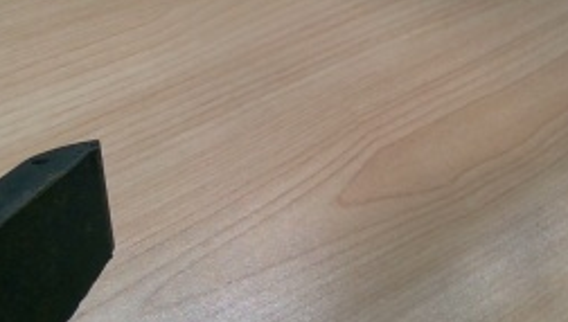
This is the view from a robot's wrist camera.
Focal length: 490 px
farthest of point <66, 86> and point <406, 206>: Point <66, 86>.
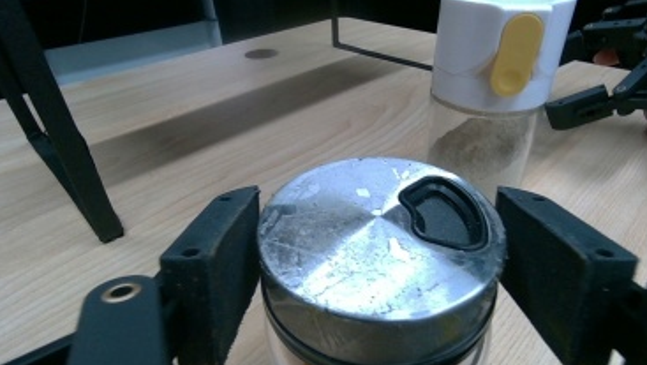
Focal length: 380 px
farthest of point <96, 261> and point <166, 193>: Point <166, 193>.
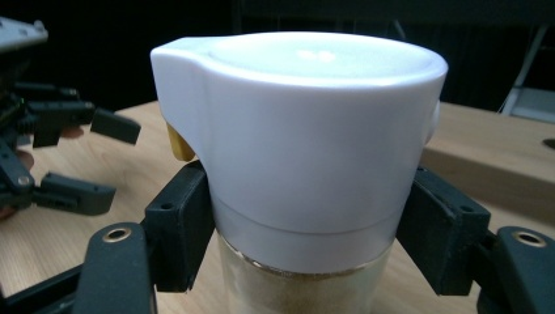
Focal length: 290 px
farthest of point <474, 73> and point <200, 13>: Point <474, 73>.
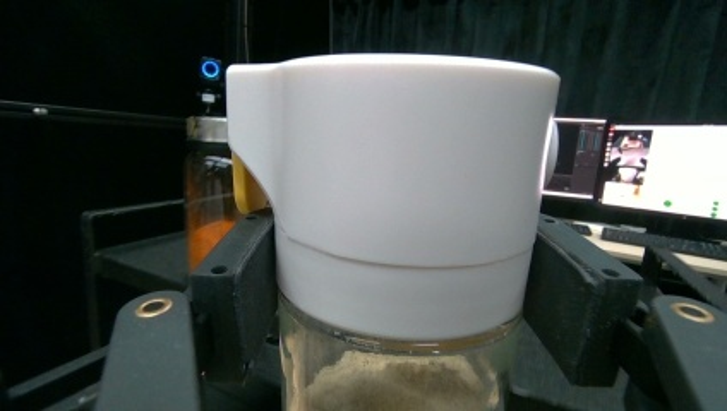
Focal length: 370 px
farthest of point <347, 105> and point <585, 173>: Point <585, 173>.
